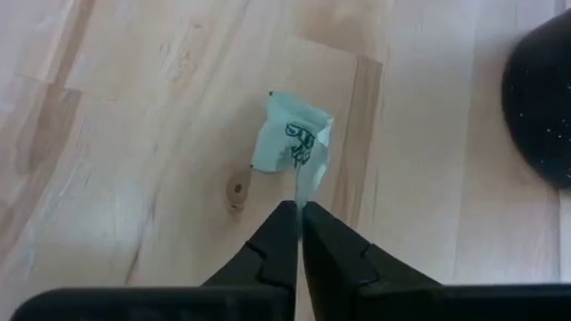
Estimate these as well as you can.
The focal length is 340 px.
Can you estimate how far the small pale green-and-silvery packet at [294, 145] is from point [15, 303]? roughly 10.1 centimeters
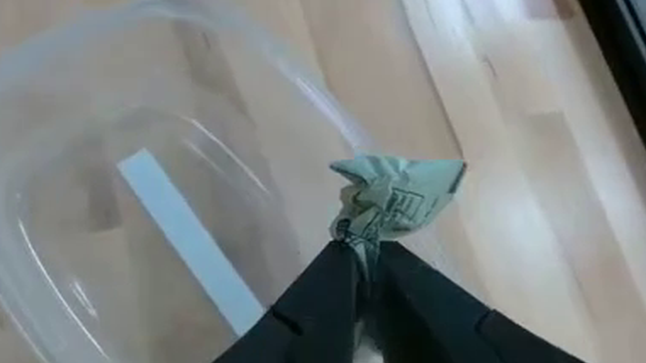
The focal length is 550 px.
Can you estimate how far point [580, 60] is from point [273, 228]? roughly 20.7 centimeters
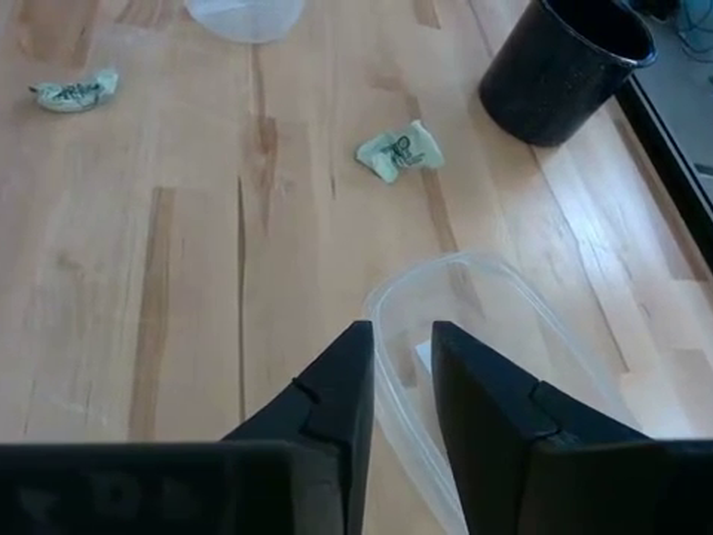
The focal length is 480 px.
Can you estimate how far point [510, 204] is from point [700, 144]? roughly 263.4 centimeters
